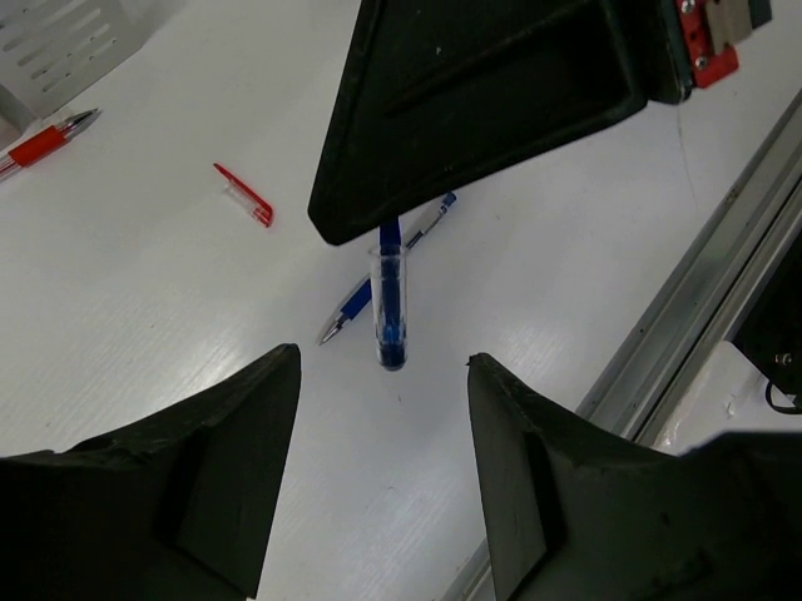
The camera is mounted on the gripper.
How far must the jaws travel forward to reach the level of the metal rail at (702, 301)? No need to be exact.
0.18 m.
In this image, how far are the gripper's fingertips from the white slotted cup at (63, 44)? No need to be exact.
0.26 m.
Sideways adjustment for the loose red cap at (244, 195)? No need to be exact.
Left 0.10 m.
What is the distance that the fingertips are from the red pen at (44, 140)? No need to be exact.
0.27 m.
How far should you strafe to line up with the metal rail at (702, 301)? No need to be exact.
Right 0.25 m.
